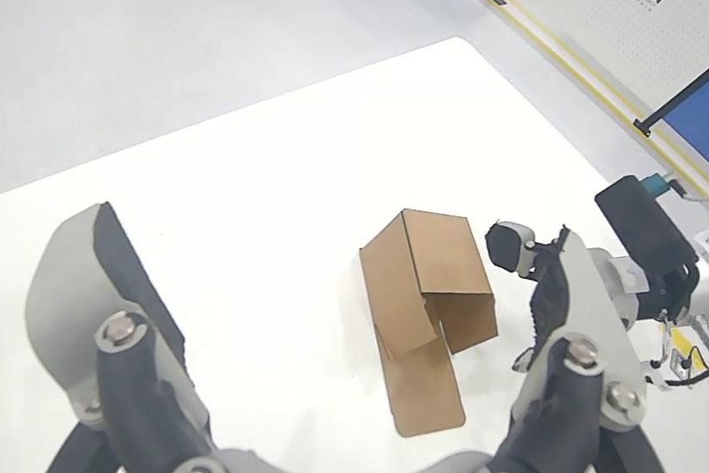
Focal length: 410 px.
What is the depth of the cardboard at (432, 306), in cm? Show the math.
Real size ≈ 20.2 cm
Opposite edges: (413, 210), (457, 427)
Size in the image = √((457 - 413)² + (427 - 210)²) = 221 px
Depth = focal length · real size / size in the image = 410 · 20.2 / 221 = 37.5 cm
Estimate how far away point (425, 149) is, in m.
0.579
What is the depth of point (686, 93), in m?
2.596
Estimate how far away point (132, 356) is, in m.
0.078
